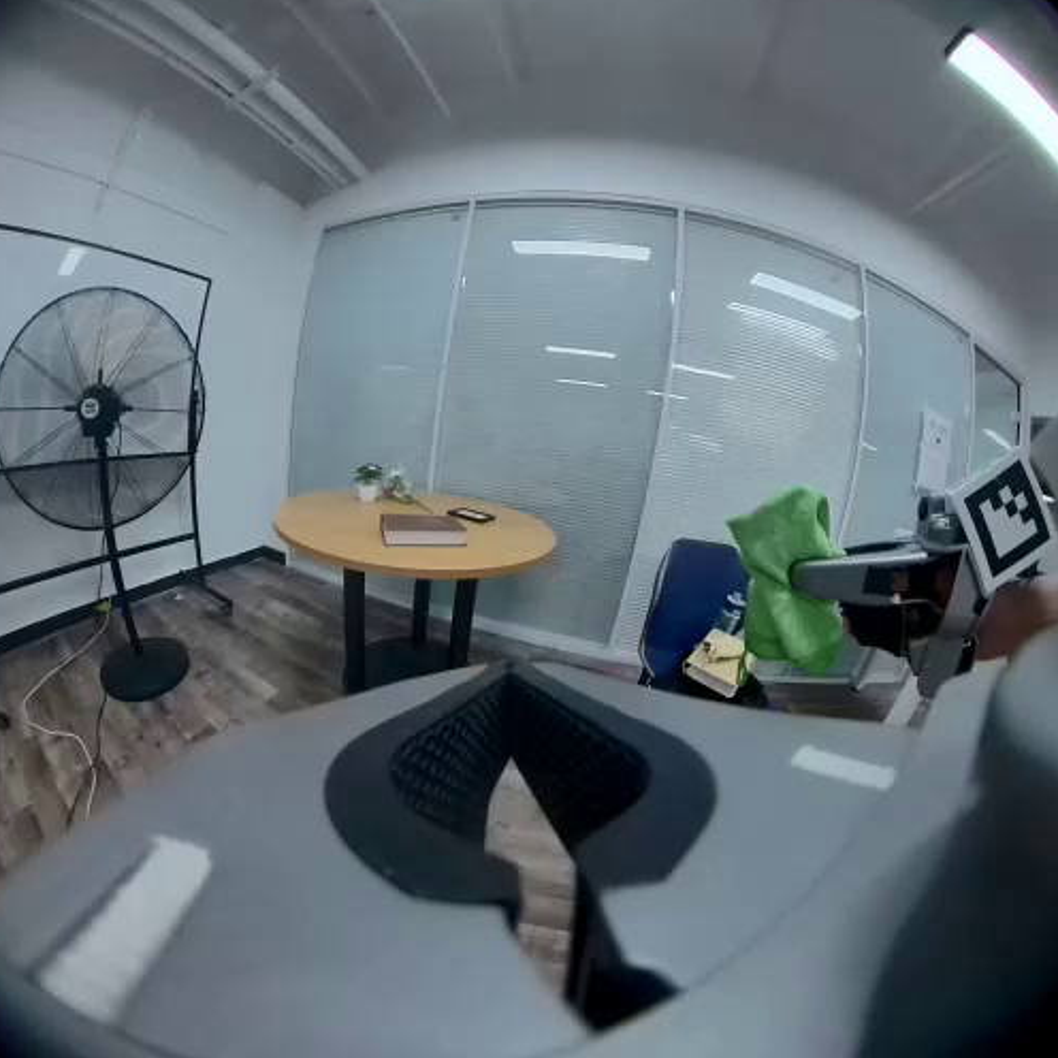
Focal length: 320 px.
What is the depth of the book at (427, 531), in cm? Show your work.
True size ≈ 22.2 cm
Edges: (380, 531), (466, 531)
Size in the image = 466 − 380 = 86 px
Depth = focal length × true size ÷ size in the image = 320 × 22.2 ÷ 86 = 82.6 cm
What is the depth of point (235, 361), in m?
1.392
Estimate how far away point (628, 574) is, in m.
1.534
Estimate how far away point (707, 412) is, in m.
1.337
